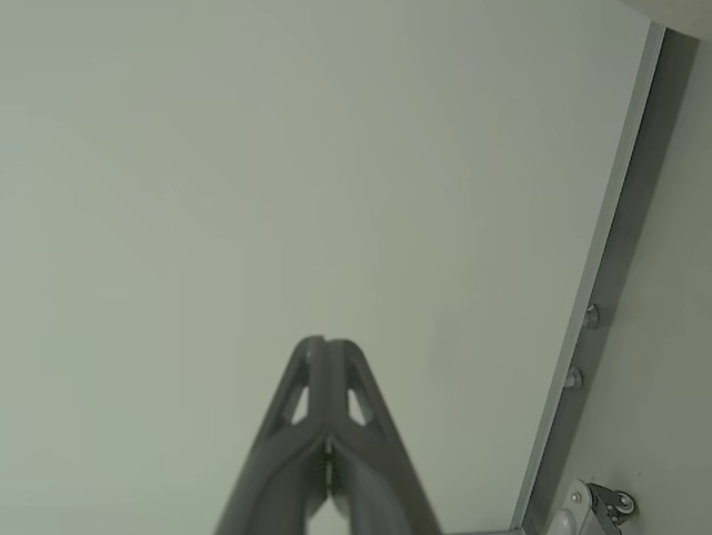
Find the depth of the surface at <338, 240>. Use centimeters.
66.7
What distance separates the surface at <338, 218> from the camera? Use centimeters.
65.6
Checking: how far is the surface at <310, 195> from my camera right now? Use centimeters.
63.8
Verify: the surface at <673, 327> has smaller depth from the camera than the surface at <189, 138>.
nope
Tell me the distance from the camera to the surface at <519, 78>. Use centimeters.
62.4
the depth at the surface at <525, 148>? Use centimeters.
65.7
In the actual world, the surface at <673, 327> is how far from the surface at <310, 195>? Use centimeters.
46.8
